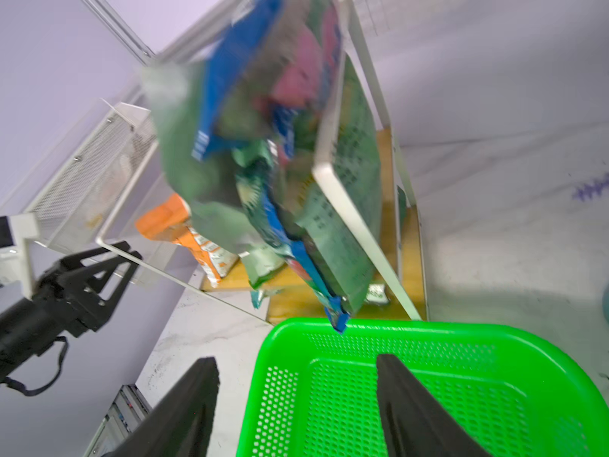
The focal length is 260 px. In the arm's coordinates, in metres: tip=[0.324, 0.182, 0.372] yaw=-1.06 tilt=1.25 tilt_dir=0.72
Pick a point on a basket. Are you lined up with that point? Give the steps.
Basket: at (524, 357)
Spot straight below the gripper: (444, 441)
Gap right in the image ~ 0.107 m
Gap up in the image ~ 0.056 m
Image right, in the arm's axes = (cos(yaw), sin(yaw)) = (cos(-1.06), sin(-1.06)) = (0.489, -0.872)
Image up, in the arm's axes = (-sin(yaw), cos(yaw)) = (0.872, 0.489)
Move = gap right * image right + gap up * image up = 0.107 * (0.489, -0.872) + 0.056 * (0.872, 0.489) = (0.101, -0.066) m
Target = tip + move = (0.324, 0.182) + (0.101, -0.066) = (0.425, 0.116) m
Length of the move = sqrt(0.101**2 + (-0.066)**2) = 0.121 m
Lined up (within 0.02 m)? 0.121 >= 0.02, so no
